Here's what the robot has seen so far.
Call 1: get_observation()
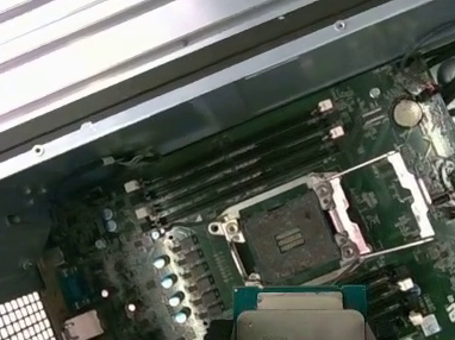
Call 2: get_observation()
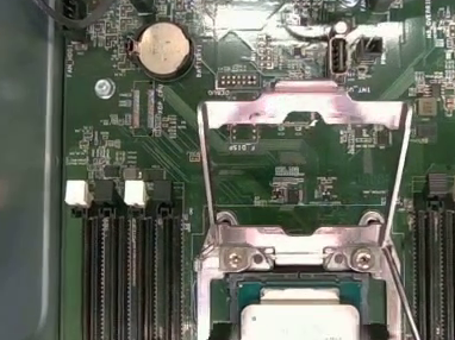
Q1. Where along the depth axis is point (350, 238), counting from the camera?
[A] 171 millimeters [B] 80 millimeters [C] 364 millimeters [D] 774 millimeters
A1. A

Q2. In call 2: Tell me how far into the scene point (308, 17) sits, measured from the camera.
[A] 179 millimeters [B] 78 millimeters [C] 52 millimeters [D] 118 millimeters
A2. A

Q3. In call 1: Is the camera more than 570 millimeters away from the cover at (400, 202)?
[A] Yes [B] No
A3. B

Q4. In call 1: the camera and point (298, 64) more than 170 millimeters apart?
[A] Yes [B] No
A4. A

